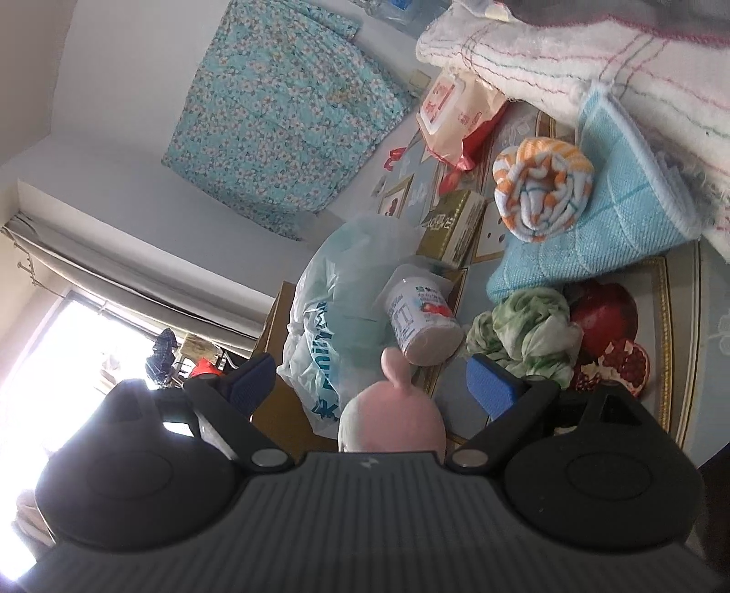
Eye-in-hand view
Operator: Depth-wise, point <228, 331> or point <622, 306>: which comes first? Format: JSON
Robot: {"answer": "point <622, 306>"}
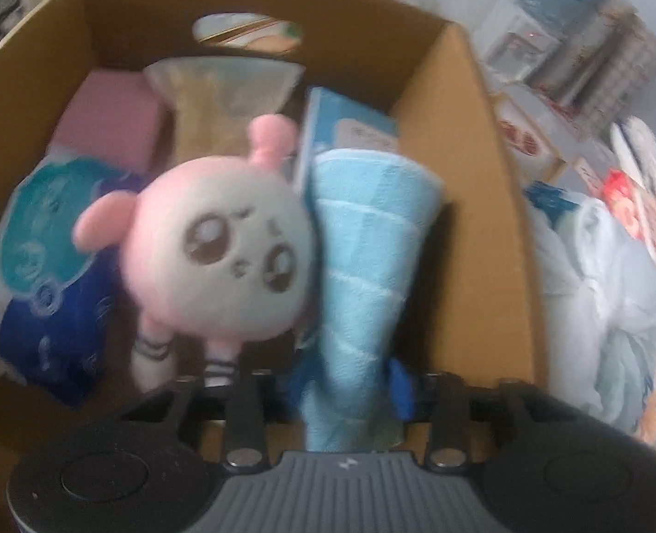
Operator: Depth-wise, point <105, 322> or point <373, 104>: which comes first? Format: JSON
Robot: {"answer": "point <105, 322>"}
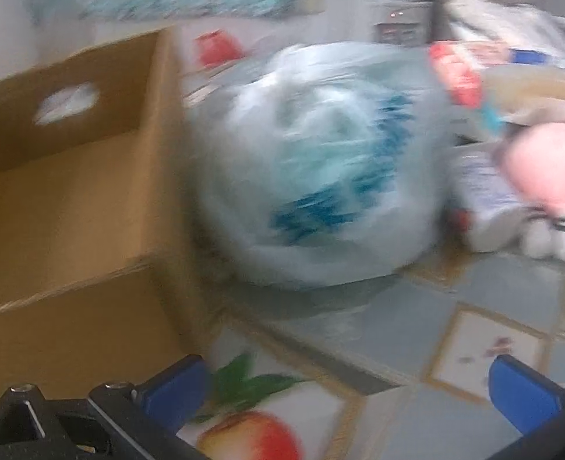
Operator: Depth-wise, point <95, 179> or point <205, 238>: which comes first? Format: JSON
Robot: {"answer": "point <205, 238>"}
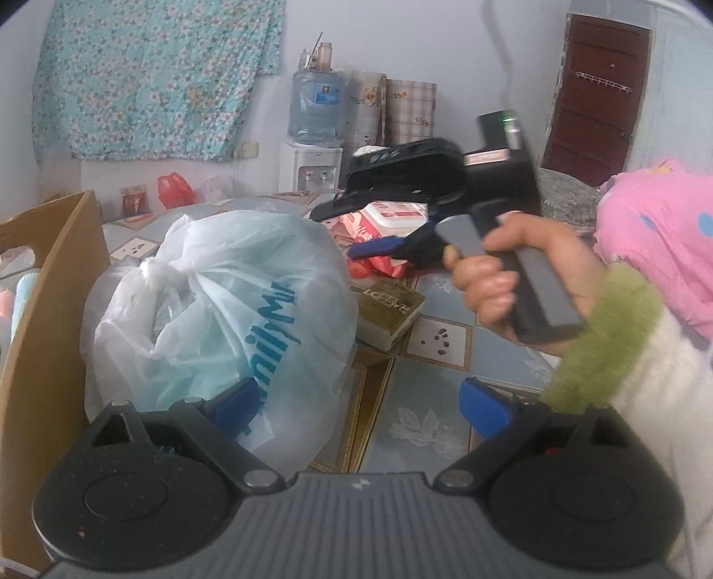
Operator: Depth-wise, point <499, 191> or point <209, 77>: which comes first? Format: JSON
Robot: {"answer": "point <499, 191>"}
